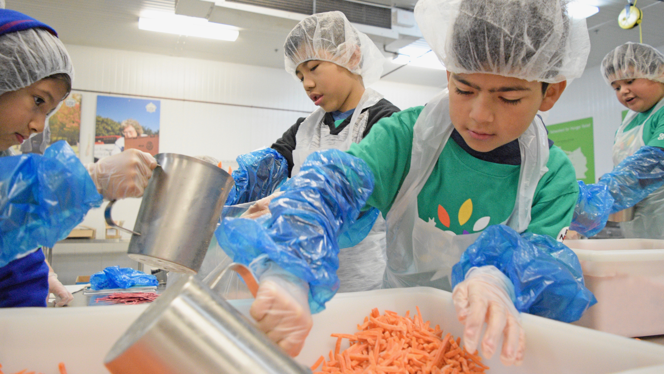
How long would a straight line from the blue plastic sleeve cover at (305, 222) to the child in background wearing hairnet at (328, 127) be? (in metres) ~0.625 m
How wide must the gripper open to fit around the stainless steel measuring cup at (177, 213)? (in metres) ~0.151 m
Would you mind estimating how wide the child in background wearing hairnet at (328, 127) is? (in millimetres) ~409 mm
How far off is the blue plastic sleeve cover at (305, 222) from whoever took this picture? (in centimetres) ~60.2 cm
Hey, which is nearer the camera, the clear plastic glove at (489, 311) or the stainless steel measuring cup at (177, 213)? The clear plastic glove
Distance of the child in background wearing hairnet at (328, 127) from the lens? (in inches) ~47.1 in
